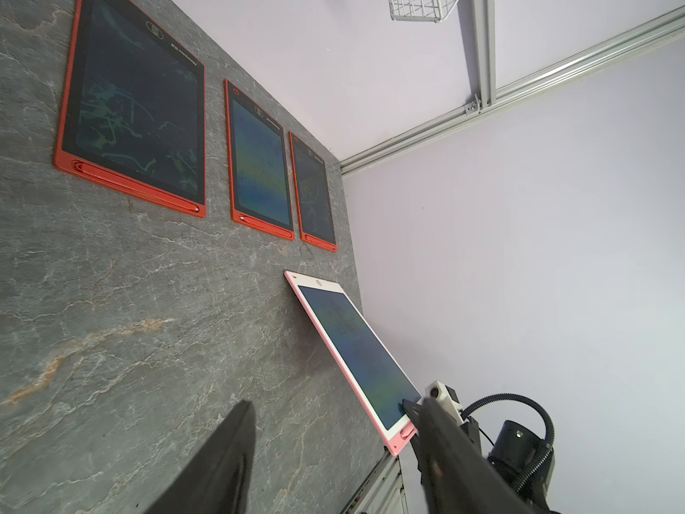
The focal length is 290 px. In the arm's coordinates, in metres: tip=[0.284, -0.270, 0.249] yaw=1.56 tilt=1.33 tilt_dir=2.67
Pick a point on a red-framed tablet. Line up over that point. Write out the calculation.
Red-framed tablet: at (131, 125)
Spot straight below the gripper: (26, 440)
Gap right in the image ~ -0.039 m, after correcting for the viewing angle (in raw pixels, the point is right of the landing spot)
Gap up in the image ~ 0.259 m
Image right, in the arm's axes = (cos(yaw), sin(yaw)) = (cos(1.56), sin(1.56)) = (0.011, 1.000)
Image up, in the arm's axes = (-sin(yaw), cos(yaw)) = (-1.000, 0.011)
Move = gap right * image right + gap up * image up = -0.039 * (0.011, 1.000) + 0.259 * (-1.000, 0.011) = (-0.259, -0.036) m
Goal = tip + move = (0.284, -0.270) + (-0.259, -0.036) = (0.025, -0.306) m
Distance to move = sqrt((-0.259)**2 + (-0.036)**2) = 0.261 m
Lined up to begin with (within 0.02 m)? 0.261 >= 0.02, so no
